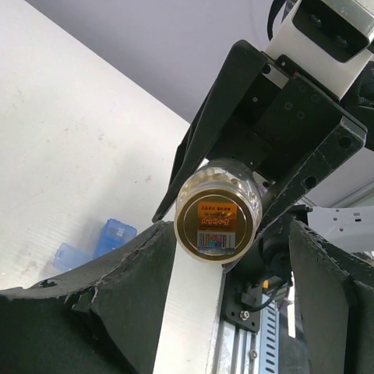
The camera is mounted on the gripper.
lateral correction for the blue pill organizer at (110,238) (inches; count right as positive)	-5.7
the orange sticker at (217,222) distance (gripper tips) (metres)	0.008
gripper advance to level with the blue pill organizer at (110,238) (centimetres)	10.5
